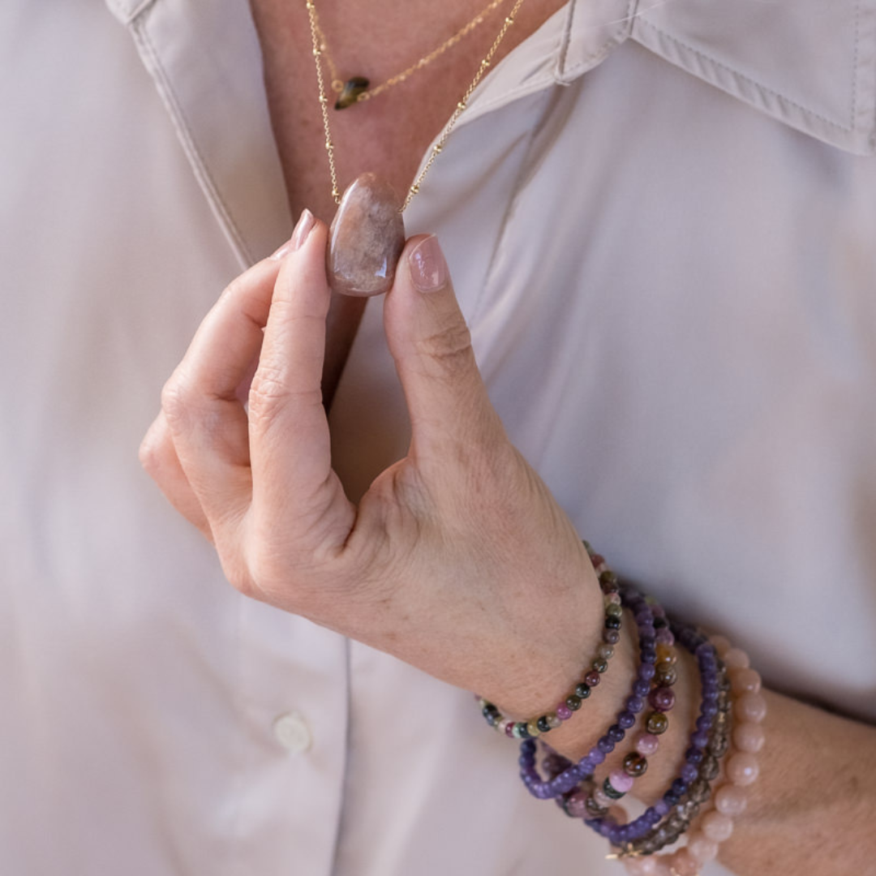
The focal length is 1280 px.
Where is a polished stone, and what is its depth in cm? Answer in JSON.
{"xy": [365, 238], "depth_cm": 35.7}
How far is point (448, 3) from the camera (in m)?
0.450
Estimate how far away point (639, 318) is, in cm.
42.3
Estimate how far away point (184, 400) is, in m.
0.382
